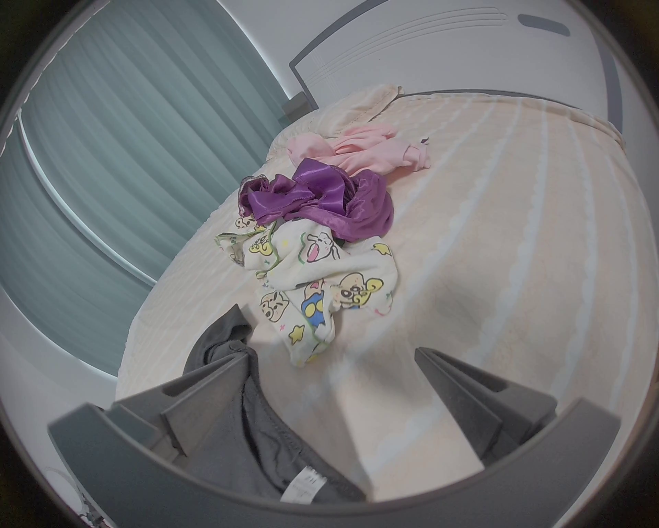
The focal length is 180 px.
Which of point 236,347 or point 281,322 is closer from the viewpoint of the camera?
point 236,347

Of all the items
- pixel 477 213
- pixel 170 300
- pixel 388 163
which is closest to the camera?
pixel 477 213

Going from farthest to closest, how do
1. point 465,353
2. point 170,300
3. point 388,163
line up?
1. point 170,300
2. point 388,163
3. point 465,353

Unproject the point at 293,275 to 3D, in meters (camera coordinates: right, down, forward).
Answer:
(-0.038, 0.012, 0.185)

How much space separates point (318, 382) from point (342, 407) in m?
0.03

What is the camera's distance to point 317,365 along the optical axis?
0.515 ft

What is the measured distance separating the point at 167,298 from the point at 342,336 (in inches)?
28.49

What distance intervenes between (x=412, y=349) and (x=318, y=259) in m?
0.11

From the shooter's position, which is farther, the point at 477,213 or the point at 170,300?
the point at 170,300

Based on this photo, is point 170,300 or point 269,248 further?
point 170,300

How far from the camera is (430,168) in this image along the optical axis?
242mm

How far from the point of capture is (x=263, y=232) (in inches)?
8.72

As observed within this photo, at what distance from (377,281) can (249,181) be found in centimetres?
22.1

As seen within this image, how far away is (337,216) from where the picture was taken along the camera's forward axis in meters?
0.18

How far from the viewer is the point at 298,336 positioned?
0.18m

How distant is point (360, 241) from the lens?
19.7cm

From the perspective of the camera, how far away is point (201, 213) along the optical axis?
3.722 feet

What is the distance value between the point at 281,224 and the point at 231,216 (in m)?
0.49

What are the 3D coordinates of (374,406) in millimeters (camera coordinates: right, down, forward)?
(36, 112, 115)

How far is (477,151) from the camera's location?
8.28 inches

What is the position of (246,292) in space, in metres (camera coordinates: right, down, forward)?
(-0.136, 0.046, 0.278)

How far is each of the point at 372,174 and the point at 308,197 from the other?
9.0 cm

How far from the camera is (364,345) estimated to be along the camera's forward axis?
0.488 ft
